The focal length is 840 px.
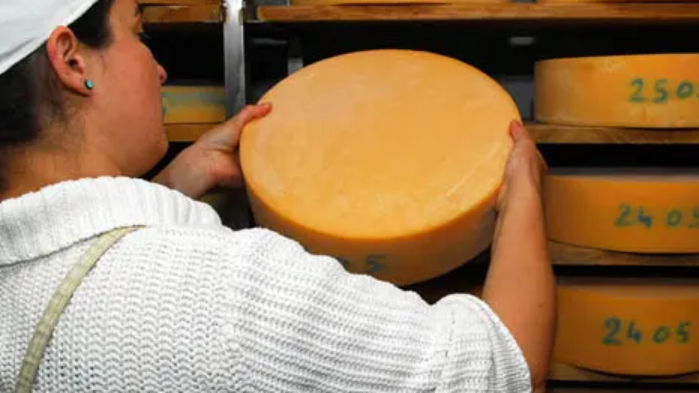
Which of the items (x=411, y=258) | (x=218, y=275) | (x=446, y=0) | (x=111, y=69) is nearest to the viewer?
(x=218, y=275)

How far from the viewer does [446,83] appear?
1432 millimetres

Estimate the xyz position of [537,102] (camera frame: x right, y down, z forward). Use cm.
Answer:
(43, -21, 192)

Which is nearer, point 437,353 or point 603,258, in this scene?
point 437,353

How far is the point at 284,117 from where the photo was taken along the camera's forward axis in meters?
1.41

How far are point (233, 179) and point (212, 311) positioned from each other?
2.31 ft

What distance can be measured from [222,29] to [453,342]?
1243 millimetres

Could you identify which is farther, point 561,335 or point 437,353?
point 561,335

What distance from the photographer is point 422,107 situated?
1.40 meters

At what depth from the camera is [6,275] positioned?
0.81 meters

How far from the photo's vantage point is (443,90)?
55.9 inches

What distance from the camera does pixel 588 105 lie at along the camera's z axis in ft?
5.74

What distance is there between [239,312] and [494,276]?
1.13ft

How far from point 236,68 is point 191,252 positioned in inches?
43.6

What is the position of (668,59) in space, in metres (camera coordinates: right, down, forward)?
(0.64, -0.27, 1.68)

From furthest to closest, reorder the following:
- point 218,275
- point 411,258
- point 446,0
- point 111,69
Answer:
1. point 446,0
2. point 411,258
3. point 111,69
4. point 218,275

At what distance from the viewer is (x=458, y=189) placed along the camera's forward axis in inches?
49.4

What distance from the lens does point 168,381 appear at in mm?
754

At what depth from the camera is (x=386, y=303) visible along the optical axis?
80cm

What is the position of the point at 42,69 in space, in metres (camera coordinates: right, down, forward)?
(-0.30, -0.12, 0.84)

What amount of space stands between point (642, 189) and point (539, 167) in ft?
1.90

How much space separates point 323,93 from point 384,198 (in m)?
0.26

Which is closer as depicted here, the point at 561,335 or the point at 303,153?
the point at 303,153
